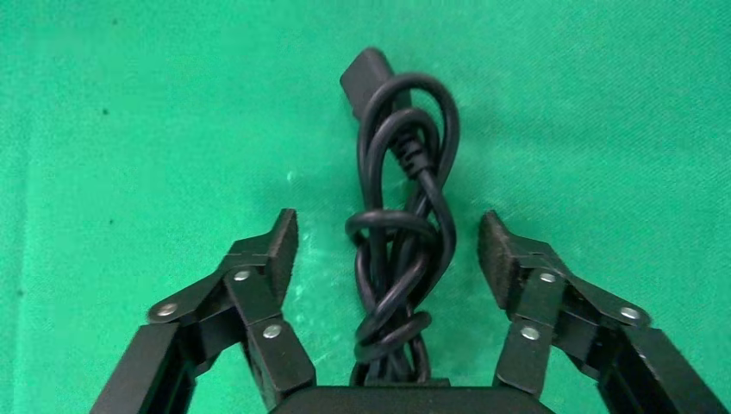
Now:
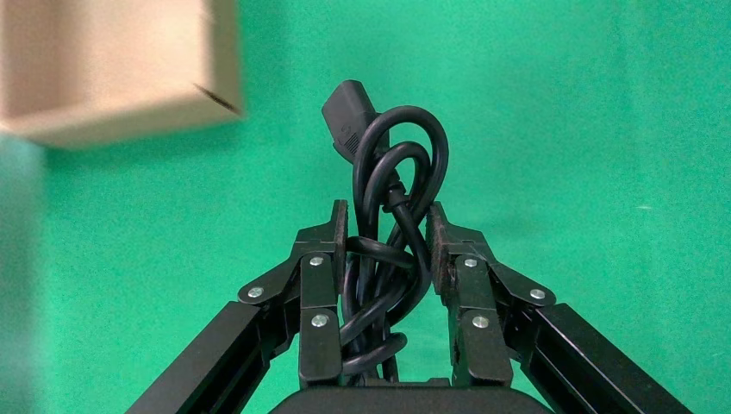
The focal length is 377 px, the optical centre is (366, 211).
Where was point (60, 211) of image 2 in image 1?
out of view
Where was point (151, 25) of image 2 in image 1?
out of view
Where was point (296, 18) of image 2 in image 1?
out of view
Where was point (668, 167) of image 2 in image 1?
out of view
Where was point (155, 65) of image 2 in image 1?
out of view
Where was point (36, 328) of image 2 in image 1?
out of view
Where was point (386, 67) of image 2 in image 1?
out of view
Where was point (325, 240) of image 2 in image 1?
on the gripper
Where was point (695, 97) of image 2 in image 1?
out of view
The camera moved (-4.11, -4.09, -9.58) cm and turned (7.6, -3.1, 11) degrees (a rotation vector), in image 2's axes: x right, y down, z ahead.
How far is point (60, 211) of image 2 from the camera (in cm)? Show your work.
Same point in image 1: out of view, so can't triangulate
Estimated depth: about 33.9 cm
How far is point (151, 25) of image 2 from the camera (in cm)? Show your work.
Same point in image 1: out of view, so can't triangulate
Estimated depth: about 32.2 cm
